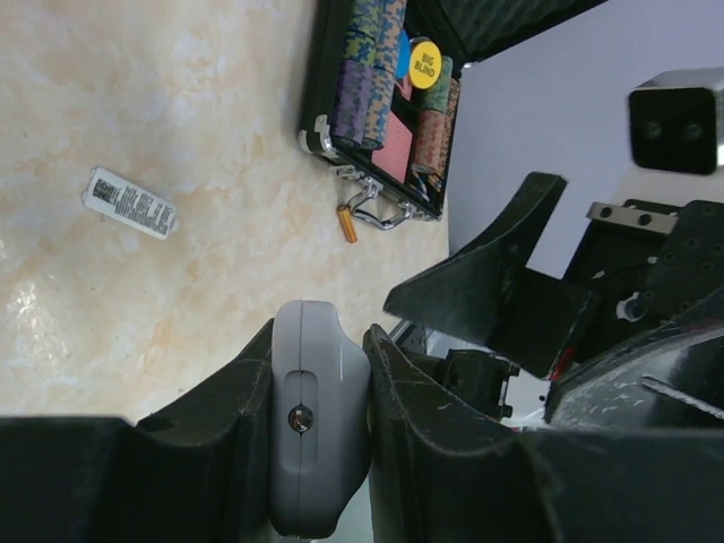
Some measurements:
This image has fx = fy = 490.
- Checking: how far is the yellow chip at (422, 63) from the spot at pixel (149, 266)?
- Straight line: 40.2 cm.
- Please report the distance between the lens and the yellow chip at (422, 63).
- It's roughly 55.9 cm from the lens.
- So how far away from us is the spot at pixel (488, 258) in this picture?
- It's about 25.2 cm away.
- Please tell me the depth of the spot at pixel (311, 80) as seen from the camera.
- 42.2 cm, roughly.
